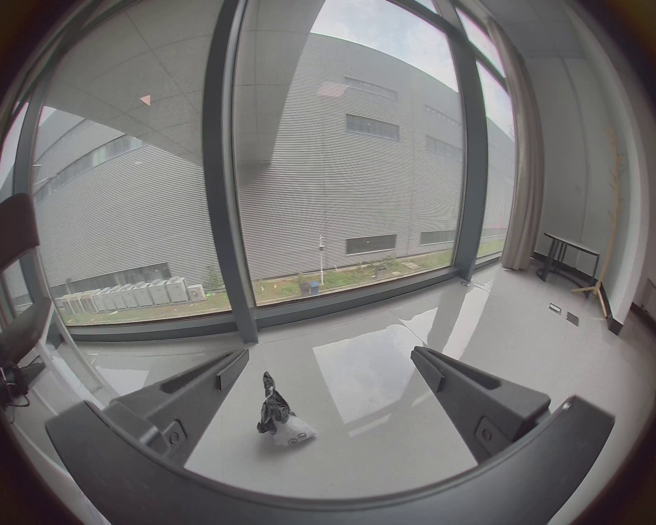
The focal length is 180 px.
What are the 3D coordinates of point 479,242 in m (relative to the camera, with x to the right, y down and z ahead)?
(0.987, -0.131, 0.914)

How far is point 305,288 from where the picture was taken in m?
0.831

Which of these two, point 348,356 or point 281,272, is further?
point 281,272

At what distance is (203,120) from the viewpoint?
36.9cm

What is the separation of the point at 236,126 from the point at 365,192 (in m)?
0.587

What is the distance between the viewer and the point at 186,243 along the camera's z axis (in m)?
0.604

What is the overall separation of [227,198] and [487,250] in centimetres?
180.6

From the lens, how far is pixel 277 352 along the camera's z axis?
63.0 cm

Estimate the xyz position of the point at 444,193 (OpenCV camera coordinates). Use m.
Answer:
(0.695, -0.407, 0.881)

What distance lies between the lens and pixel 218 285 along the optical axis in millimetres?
704

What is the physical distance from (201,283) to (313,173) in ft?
2.178

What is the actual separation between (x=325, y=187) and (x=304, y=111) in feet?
1.053

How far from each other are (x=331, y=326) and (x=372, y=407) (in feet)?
1.257

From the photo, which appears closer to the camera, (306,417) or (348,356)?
(306,417)

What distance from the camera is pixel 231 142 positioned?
506mm

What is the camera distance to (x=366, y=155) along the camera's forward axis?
0.691m

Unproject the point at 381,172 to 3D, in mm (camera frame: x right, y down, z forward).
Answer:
(254, -414, 738)

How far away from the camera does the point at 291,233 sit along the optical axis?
722mm

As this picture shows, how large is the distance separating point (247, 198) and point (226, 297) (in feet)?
1.461

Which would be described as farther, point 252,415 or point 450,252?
point 450,252

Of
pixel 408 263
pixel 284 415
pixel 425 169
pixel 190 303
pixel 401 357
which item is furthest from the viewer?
pixel 408 263

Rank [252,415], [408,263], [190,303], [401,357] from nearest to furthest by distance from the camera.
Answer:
[252,415] < [401,357] < [190,303] < [408,263]

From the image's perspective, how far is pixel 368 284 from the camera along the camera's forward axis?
0.933 m
